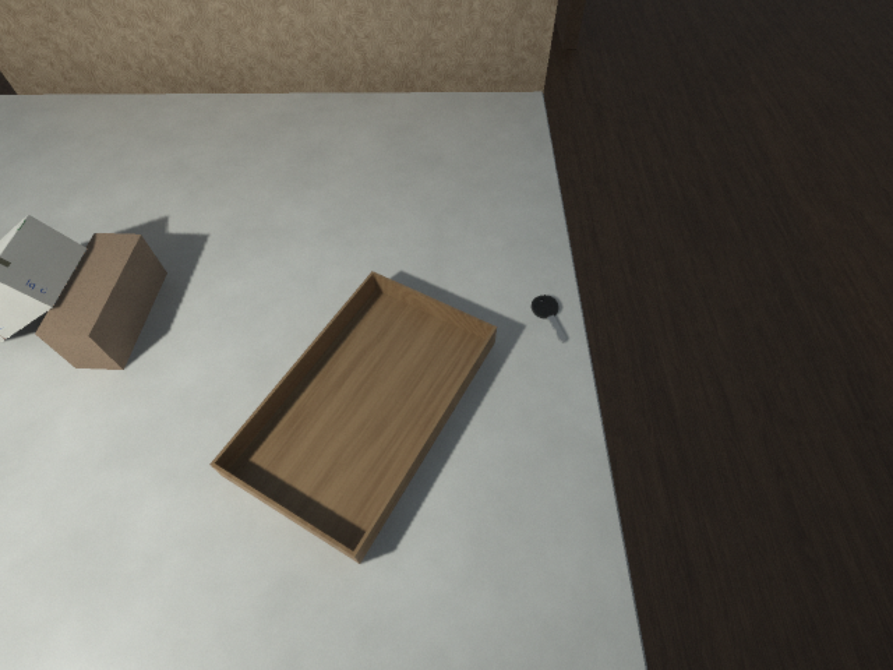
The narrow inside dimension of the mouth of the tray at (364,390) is 13 cm.
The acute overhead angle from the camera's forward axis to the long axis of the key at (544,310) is 26 degrees.
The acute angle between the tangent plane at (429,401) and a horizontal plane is 0 degrees.
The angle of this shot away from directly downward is 34 degrees.
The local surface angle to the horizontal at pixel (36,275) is 56 degrees.
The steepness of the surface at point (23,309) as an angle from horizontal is 90 degrees.
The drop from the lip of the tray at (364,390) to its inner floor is 2 cm.
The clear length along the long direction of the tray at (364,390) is 21 cm.
